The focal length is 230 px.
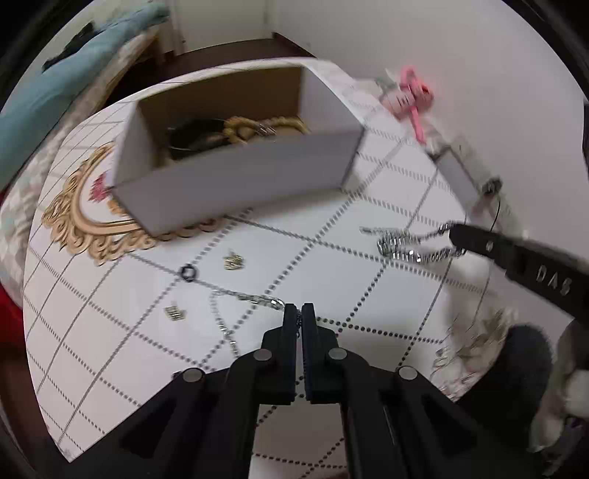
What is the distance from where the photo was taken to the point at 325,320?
0.154 metres

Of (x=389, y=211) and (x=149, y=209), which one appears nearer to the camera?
(x=149, y=209)

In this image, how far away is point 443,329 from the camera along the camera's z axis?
15.7cm

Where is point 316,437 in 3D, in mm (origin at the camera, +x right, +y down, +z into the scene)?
(14, 133, 119)

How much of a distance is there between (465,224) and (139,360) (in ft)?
0.862

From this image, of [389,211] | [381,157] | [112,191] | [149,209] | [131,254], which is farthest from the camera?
[381,157]

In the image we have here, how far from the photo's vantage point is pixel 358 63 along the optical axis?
2.634ft

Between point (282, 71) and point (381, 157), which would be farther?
point (381, 157)

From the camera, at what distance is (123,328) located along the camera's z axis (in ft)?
0.431

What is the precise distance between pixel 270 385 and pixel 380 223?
165mm

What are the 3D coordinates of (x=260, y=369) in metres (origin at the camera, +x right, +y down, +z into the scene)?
(-0.012, 0.040, 0.068)

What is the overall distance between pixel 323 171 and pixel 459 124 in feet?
2.356

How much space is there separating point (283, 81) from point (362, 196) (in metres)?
0.145

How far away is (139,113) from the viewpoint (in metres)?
0.146

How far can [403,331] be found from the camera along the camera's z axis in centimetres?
15.5

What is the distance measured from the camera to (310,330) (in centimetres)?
9.3

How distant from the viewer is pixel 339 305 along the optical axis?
0.521ft
